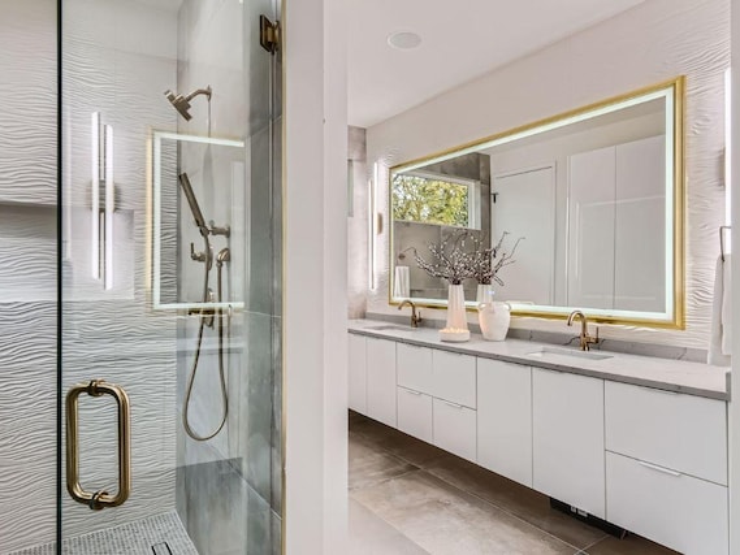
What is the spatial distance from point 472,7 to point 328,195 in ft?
6.12

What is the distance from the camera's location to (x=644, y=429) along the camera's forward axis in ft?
6.15

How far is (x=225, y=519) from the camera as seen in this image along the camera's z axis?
1444 millimetres

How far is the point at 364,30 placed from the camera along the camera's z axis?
2.83 m

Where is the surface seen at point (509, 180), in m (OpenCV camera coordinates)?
(0.97, -0.68, 3.30)

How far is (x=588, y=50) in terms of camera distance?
2704 mm

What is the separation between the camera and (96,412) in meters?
1.40

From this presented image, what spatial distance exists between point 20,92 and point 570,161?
112 inches

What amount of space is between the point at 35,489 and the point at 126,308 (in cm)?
118

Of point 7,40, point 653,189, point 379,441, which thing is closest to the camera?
point 7,40

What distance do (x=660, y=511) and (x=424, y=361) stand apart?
1.50 meters

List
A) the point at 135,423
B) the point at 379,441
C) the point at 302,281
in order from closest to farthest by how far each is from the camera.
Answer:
the point at 302,281 → the point at 135,423 → the point at 379,441

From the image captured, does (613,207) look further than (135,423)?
Yes

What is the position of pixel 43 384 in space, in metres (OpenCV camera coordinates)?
(-1.40, 0.46, 2.10)

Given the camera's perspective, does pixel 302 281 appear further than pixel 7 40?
No

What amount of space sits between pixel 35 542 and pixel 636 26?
3.75m

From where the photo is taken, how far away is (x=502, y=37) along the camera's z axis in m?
2.84

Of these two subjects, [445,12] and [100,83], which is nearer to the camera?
[100,83]

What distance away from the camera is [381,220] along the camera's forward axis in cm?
444

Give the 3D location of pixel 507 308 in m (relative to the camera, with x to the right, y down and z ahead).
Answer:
(0.90, 0.20, 3.10)

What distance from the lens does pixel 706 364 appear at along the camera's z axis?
2151mm

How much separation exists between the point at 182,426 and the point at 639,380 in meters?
1.74

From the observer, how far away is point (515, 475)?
243 cm
